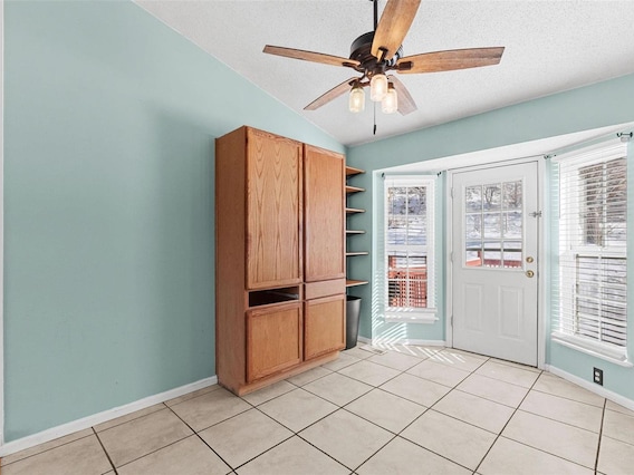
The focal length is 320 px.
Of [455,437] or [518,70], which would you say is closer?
[455,437]

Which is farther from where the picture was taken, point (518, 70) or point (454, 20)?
point (518, 70)

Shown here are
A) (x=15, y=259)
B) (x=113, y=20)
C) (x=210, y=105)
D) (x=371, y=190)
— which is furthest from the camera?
(x=371, y=190)

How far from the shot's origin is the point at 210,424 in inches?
87.8

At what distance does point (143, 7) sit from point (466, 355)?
452 cm

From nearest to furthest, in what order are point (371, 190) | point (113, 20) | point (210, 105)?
point (113, 20) → point (210, 105) → point (371, 190)

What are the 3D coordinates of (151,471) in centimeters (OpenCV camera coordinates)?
(-93, 132, 178)

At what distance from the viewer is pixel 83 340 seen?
219cm

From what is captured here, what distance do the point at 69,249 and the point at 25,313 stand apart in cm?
46

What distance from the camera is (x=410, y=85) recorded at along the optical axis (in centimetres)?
285

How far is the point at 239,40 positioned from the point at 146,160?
125cm

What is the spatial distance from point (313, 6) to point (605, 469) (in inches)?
131

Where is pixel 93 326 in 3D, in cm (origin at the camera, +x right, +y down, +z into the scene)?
(-159, 63, 223)

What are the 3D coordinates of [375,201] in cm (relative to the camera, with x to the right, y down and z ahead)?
(76, -47, 409)

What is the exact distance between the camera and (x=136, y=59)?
2457 millimetres

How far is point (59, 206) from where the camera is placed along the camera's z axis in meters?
2.11

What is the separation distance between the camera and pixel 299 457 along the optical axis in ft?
6.19

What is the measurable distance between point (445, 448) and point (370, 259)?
2.31m

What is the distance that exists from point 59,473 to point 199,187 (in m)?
2.09

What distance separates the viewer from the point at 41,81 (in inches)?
80.6

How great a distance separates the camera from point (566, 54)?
7.39ft

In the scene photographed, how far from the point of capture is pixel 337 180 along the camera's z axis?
3387 millimetres

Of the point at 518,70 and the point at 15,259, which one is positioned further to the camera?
the point at 518,70
